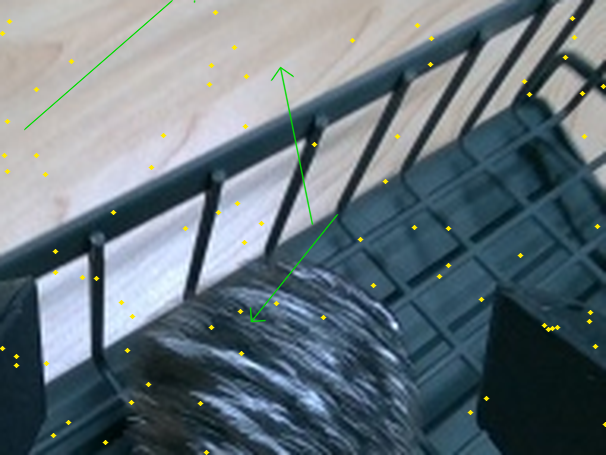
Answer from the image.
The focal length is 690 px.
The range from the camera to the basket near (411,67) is 16.3 cm.
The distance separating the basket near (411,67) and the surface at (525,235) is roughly 9.0 cm.
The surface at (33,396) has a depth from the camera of 9.1 cm.
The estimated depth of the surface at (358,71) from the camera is 30.9 cm.
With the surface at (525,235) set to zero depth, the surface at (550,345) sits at -14.2 cm.
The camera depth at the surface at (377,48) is 32.0 cm.
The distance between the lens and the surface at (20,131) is 24.6 cm.
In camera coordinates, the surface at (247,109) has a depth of 28.1 cm.
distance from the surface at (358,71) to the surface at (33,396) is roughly 24.3 cm
